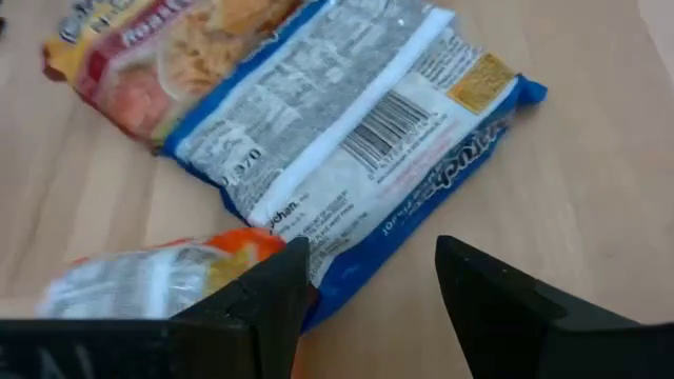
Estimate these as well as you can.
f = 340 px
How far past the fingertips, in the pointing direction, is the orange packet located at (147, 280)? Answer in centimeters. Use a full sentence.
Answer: Measured along the approach axis, the fingertips are short of the orange packet located at (147, 280) by 0.5 centimeters.
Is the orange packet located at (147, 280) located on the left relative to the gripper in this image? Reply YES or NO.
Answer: YES.
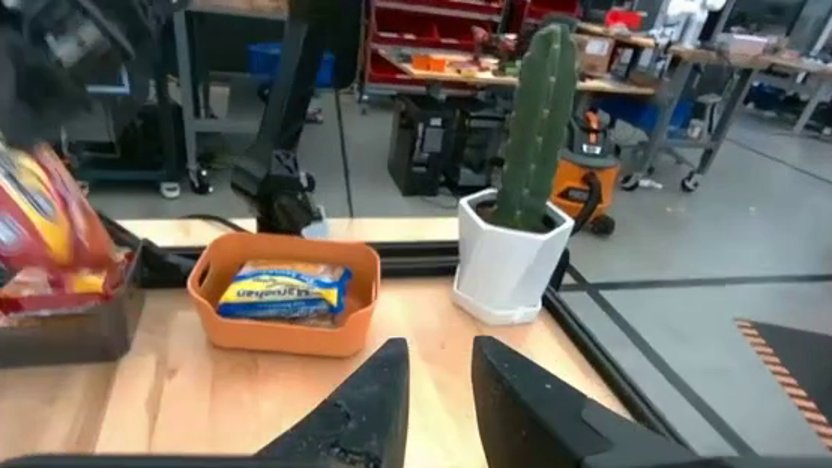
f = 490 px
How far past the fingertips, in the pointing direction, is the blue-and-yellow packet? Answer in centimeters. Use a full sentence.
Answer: Measured along the approach axis, the fingertips are short of the blue-and-yellow packet by 37.9 centimeters.
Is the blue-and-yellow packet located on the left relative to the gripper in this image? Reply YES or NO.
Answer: YES.
